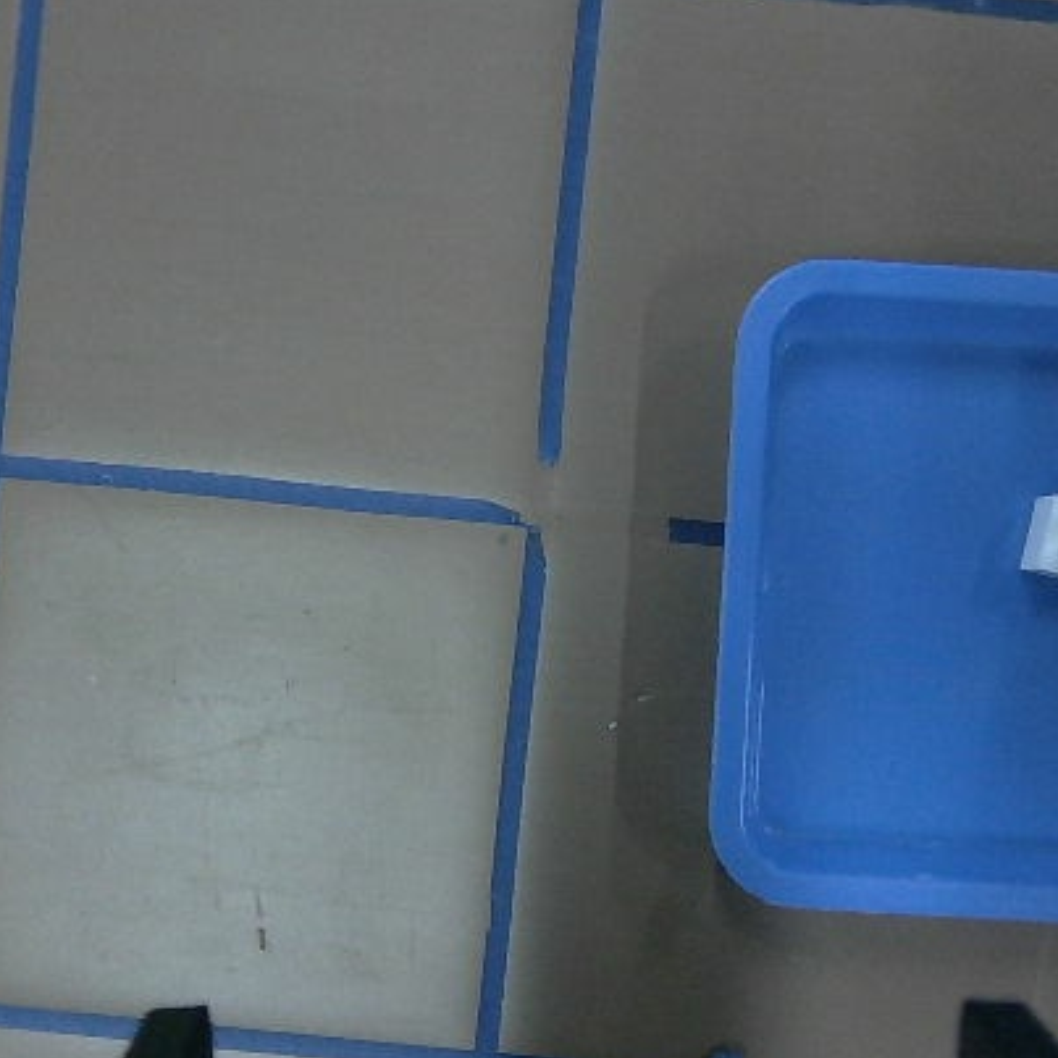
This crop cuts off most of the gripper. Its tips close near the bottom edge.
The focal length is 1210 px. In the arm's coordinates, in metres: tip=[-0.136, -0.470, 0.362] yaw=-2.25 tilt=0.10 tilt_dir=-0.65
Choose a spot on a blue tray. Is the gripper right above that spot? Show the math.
Blue tray: at (954, 733)
Going straight down, the gripper lands at: (529, 705)
Offset right in the picture: about 0.183 m
Offset up in the picture: about -0.013 m
Picture right, in the arm's axes = (cos(yaw), sin(yaw)) = (cos(-2.25), sin(-2.25)) = (-0.628, -0.778)
Picture up, in the arm's axes = (-sin(yaw), cos(yaw)) = (0.778, -0.628)
Move = offset right * picture right + offset up * picture up = 0.183 * (-0.628, -0.778) + (-0.013) * (0.778, -0.628) = (-0.125, -0.134) m
Goal = tip + move = (-0.136, -0.470) + (-0.125, -0.134) = (-0.261, -0.604) m
Length of the move = sqrt((-0.125)^2 + (-0.134)^2) = 0.183 m
Lined up (within 0.02 m)? 0.183 >= 0.02, so no
